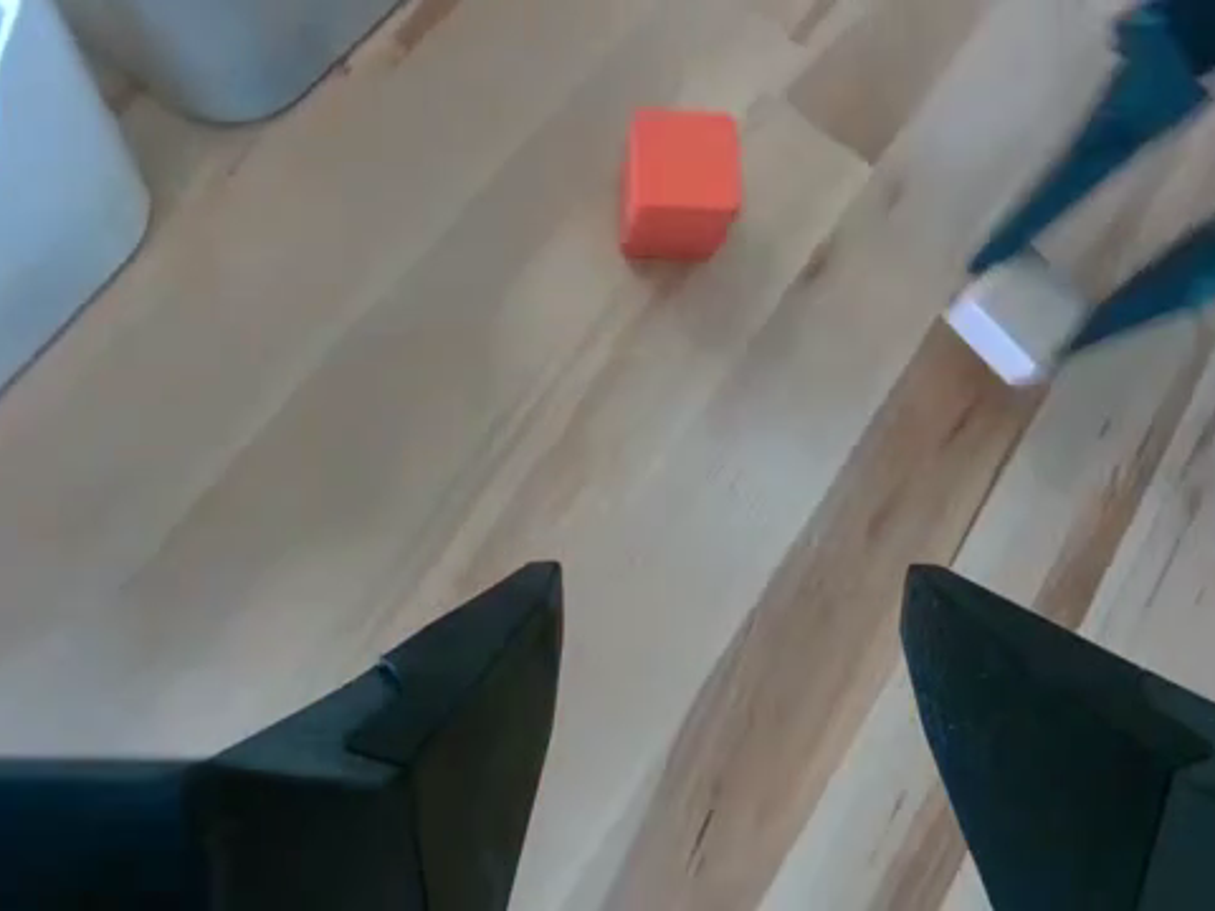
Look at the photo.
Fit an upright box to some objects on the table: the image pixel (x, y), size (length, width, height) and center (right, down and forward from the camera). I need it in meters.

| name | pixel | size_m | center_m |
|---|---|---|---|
| red cube | [682, 188] | [0.033, 0.031, 0.032] | [0.019, -0.075, 0.238] |

